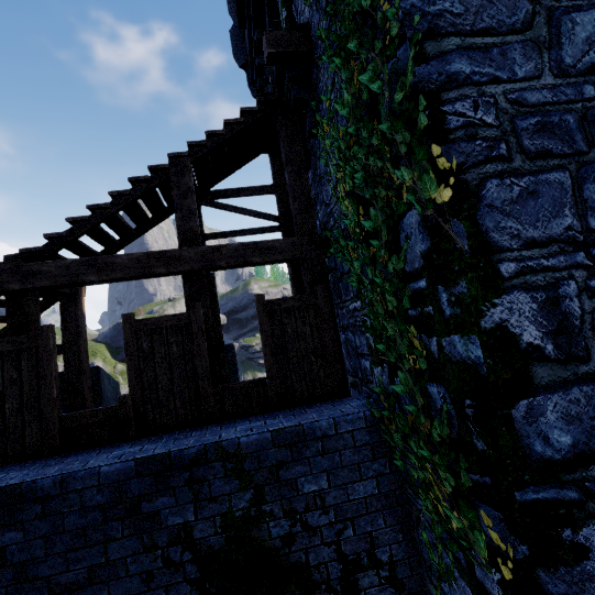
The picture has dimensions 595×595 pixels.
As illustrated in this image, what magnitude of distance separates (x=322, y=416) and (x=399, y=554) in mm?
1735

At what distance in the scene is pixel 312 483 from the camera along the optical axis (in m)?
4.17

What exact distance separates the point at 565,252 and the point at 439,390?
4.54 ft

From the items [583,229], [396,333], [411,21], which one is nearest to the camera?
[583,229]

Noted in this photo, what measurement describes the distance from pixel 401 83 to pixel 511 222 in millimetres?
1295

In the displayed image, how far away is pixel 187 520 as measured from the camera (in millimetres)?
3901

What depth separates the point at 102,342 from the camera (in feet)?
248

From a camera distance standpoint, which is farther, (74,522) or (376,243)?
(74,522)

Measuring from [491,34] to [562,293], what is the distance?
202cm

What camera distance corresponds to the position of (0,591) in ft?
11.6

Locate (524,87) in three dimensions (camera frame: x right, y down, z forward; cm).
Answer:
(170, -158, 263)

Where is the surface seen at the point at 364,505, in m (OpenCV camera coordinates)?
(0.77, 2.40, 4.25)

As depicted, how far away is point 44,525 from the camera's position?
366 centimetres

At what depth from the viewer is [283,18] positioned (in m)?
6.10

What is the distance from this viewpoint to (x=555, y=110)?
8.62 ft

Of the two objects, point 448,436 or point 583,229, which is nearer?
point 583,229

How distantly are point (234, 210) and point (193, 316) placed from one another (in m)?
3.06

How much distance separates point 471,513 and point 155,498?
3.10 meters

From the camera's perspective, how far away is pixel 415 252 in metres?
2.99

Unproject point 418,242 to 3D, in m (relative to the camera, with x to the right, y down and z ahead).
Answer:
(0.98, -0.46, 2.90)

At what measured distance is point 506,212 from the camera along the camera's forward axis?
2510 millimetres

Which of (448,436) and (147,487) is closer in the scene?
(448,436)

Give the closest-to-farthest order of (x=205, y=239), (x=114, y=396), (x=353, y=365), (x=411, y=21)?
(x=411, y=21)
(x=353, y=365)
(x=205, y=239)
(x=114, y=396)
